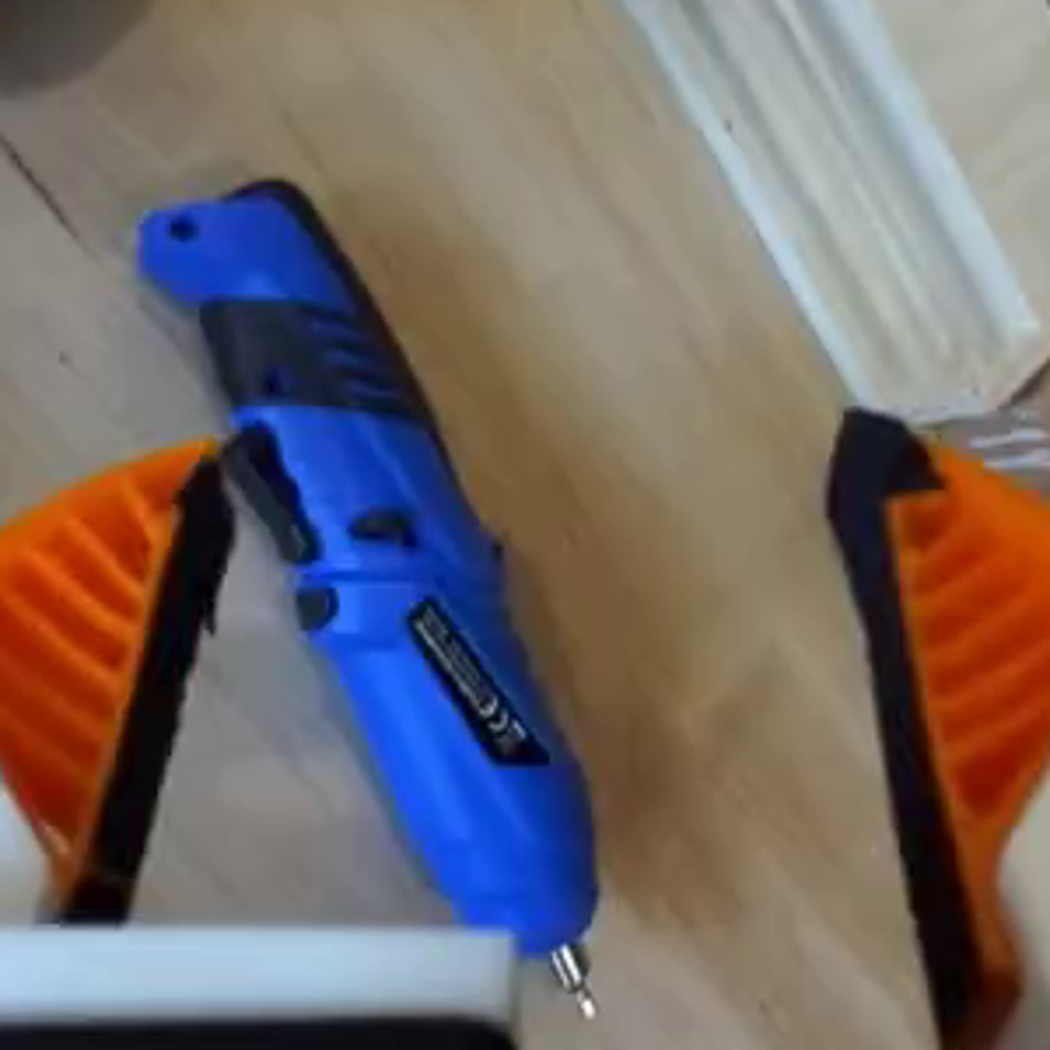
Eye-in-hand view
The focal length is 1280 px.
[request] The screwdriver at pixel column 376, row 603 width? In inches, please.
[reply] About 2.0 inches across.
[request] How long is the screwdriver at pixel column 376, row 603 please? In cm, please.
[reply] Probably 22.9 centimeters.
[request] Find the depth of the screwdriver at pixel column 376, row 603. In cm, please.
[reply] Around 30.1 centimeters.
